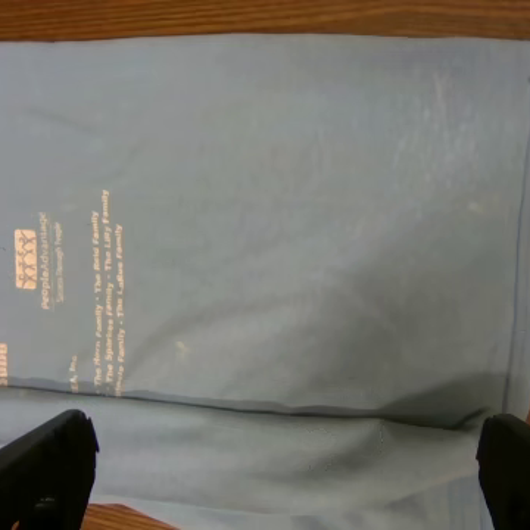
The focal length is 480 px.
> Tell me how far into the scene the cloth at (190, 236) sits, measured from the camera. I need it in centimetres. Answer in a sentence.
That's 29.9 centimeters.
> Left/right offset of the cloth at (190, 236) with respect to the end effector in centimetres? Tell me briefly.
Approximately 6.1 centimeters left.
